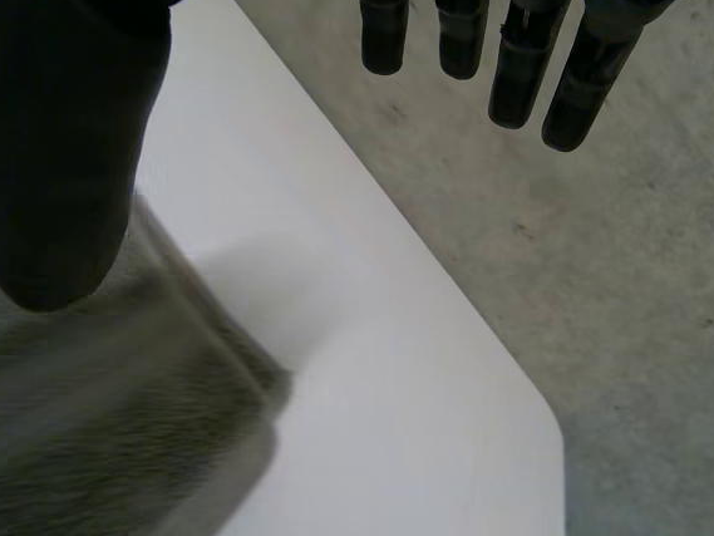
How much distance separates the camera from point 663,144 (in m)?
0.511

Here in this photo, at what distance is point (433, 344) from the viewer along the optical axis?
0.489 m

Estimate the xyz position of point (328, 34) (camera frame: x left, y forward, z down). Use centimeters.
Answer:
(3.6, 60.2, -29.0)

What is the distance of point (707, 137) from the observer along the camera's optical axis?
1.622ft

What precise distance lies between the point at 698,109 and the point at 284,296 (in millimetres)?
460

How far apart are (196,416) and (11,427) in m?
0.079

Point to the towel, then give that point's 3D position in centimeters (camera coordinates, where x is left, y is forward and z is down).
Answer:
(80,417), at (11.5, 20.8, 6.2)

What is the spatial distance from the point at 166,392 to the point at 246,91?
1.185ft

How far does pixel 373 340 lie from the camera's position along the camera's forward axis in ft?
1.336

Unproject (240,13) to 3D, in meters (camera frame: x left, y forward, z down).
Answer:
(0.149, 0.619, -0.325)

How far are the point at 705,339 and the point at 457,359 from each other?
0.966 ft

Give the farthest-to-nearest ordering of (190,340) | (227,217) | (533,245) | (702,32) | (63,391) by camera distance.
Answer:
1. (533,245)
2. (702,32)
3. (227,217)
4. (190,340)
5. (63,391)

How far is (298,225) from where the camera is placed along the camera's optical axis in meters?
0.431

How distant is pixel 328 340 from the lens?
0.362 meters

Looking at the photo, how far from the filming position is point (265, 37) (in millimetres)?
631

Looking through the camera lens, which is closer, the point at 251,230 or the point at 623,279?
the point at 251,230

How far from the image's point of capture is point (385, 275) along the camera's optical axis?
0.501 metres

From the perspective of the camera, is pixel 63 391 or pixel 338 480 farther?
pixel 338 480
